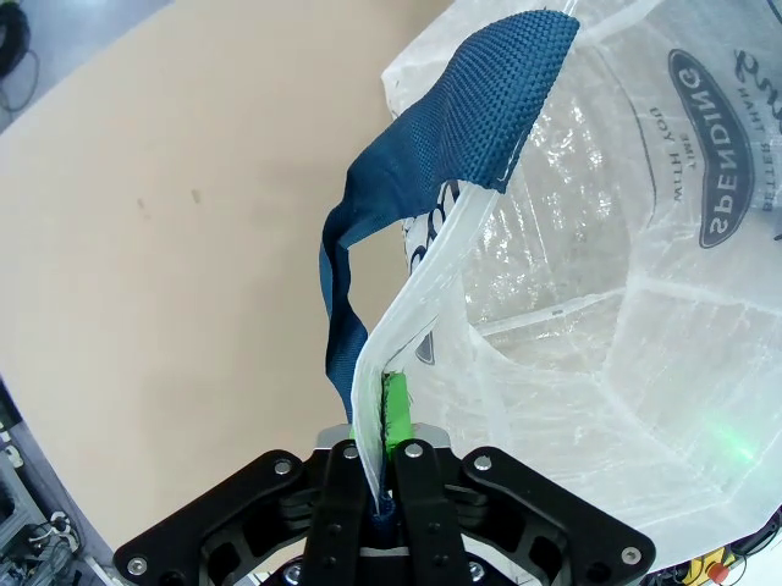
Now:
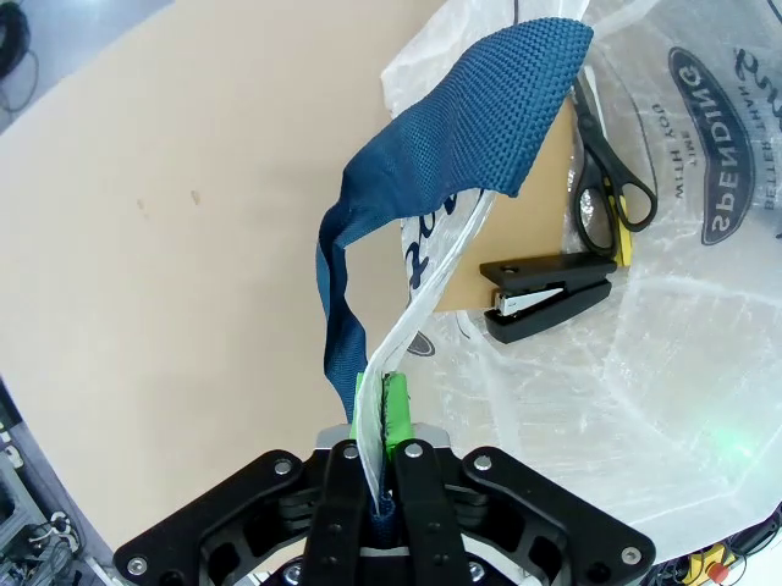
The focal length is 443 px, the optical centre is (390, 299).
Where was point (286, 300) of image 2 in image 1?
[286, 302]
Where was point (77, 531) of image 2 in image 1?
[77, 531]
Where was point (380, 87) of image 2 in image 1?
[381, 87]
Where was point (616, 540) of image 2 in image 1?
on the gripper
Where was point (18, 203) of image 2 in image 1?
[19, 202]
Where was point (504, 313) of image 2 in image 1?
moved
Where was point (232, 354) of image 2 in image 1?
[232, 355]
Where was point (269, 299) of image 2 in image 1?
[269, 300]
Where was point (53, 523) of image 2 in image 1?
[52, 522]
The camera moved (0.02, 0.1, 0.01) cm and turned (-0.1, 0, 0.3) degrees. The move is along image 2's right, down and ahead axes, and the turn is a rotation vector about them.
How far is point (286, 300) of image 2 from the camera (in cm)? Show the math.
In image 1: (286, 302)
Lens distortion: small
Corrected for the turn = (286, 302) rotated by (0.1, 0, -0.3) degrees = (286, 302)
Disparity in y = 302 - 300 = 2 px, too small to triangulate
Depth by eye ≈ 37.5 cm
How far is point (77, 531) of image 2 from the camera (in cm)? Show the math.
In image 1: (77, 531)
Lens distortion: too large to triangulate
Depth by eye ≈ 155.4 cm
